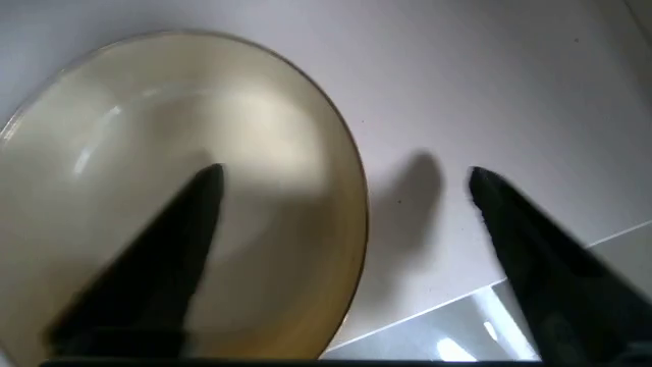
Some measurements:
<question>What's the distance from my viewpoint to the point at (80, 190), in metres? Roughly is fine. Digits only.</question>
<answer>0.16</answer>
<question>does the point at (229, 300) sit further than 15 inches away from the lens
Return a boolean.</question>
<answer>false</answer>
